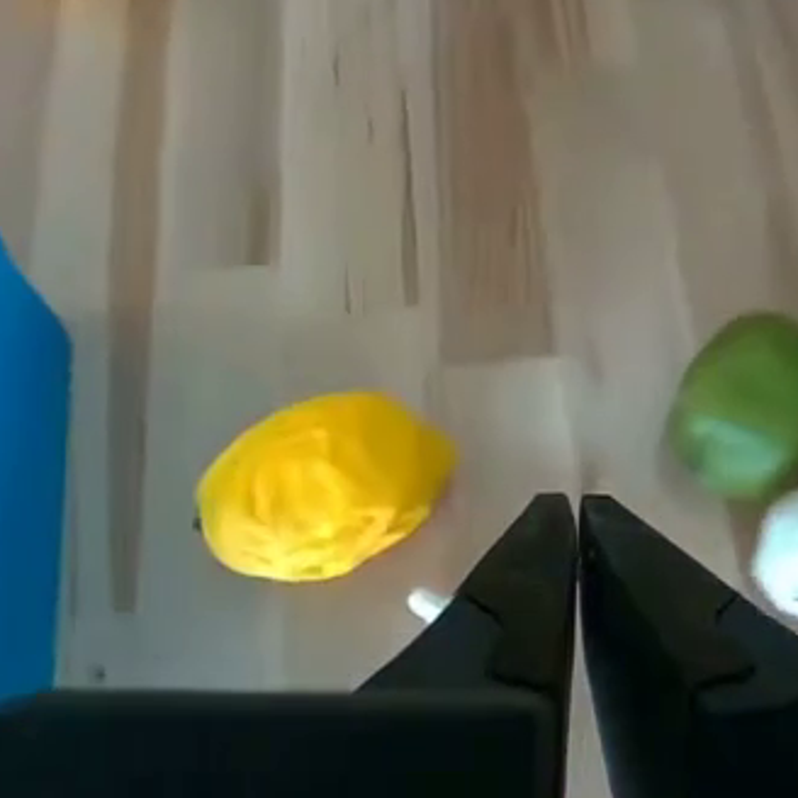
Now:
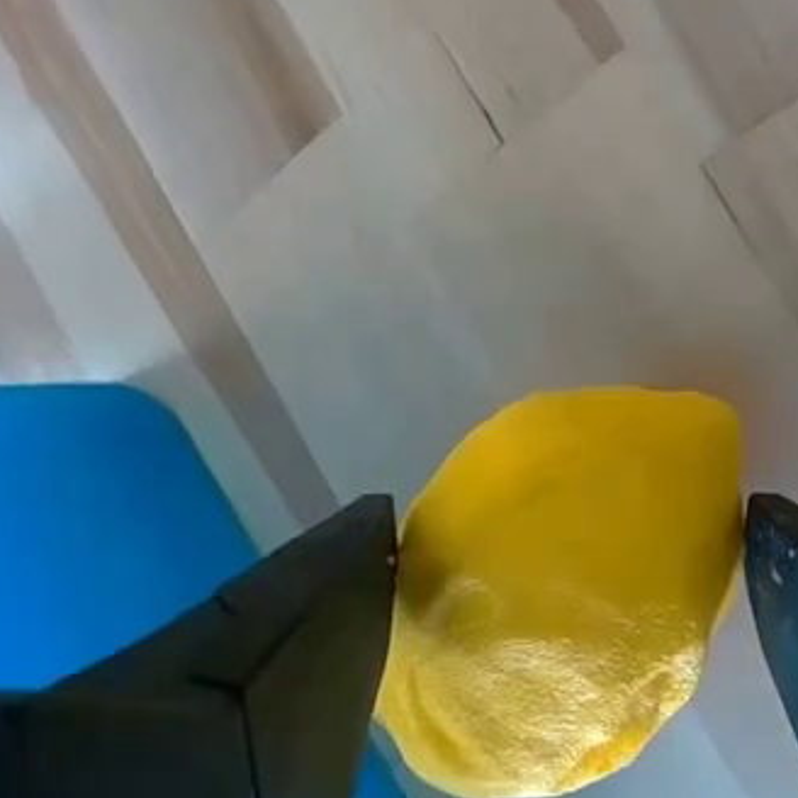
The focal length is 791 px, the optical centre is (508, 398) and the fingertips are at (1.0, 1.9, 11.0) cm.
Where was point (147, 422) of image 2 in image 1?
[58, 334]
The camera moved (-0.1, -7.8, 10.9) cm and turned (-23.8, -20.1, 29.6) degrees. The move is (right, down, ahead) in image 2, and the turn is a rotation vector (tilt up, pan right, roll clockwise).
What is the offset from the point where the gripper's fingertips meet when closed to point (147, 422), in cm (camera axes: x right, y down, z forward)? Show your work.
Same point in image 1: (58, 334)
Lens distortion: small
Corrected for the turn = (58, 334) rotated by (23.8, 20.1, -29.6) degrees = (294, 177)
Disparity in y = 177 − 422 = -245 px
Pixels from centre = 177 − 398 = -221 px
Depth = (focal length × move down − pixels from centre × move ahead) ÷ disparity = (791 × (-7.8) − (-221) × 10.9) ÷ (-245) = (-6169.8 − (-2408.9)) ÷ (-245) = -3760.9 ÷ (-245) = 15.4 cm
Right of the camera = (x − centre x) × depth ÷ focal length = (147 − 508) × 15.4 ÷ 791 = -7.0 cm
Down from the camera = (y − centre y) × depth ÷ focal length = (422 − 398) × 15.4 ÷ 791 = 0.5 cm
From the fingertips = (right, down, depth) − fingertips = (-7.0, 0.5, 15.4) − (1.0, 1.9, 11.0) = (-8.0, -1.4, 4.4) cm
If I closed now, would that point be between the fingertips? no
